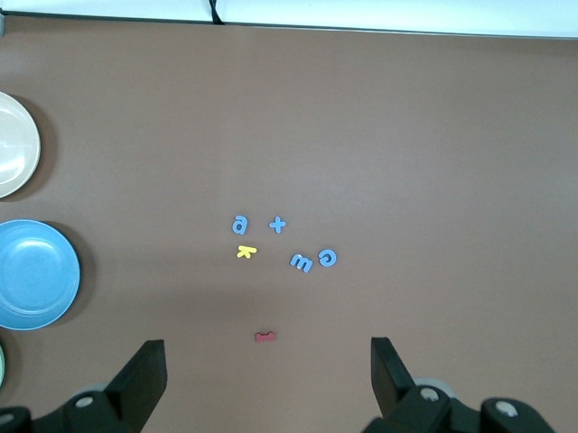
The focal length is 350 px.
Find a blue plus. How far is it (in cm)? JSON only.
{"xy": [277, 225], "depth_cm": 64.6}
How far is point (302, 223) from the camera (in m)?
0.648
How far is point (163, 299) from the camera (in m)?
0.644
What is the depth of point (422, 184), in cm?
65.0
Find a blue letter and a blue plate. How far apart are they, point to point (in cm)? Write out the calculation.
Blue letter: at (239, 225), depth: about 64.3 cm
Blue plate: at (39, 261), depth: about 63.3 cm
Gap across the image: about 37.2 cm
Depth gap = 64.3 - 63.3 = 1.0 cm
Distance = sqrt(gap across the image^2 + depth gap^2) = sqrt(37.2^2 + 1.0^2) = 37.2 cm
